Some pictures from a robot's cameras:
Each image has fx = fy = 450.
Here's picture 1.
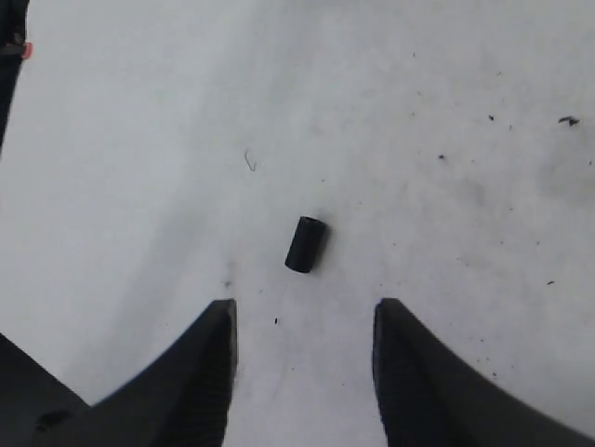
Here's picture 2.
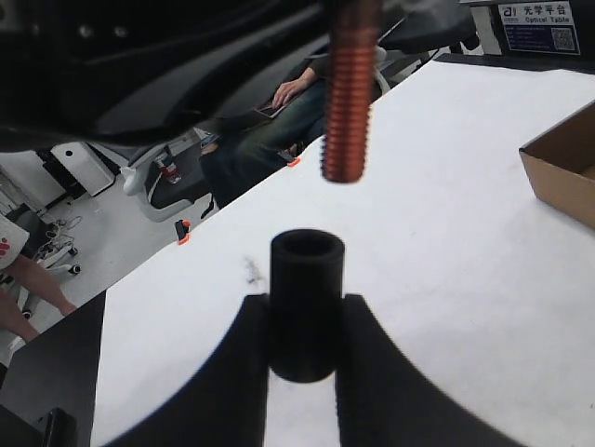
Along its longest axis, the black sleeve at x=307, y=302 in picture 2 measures 3.6cm.
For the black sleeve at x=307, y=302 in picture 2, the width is 1.7cm.
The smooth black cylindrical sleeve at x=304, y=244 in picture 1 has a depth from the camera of 28.9cm.
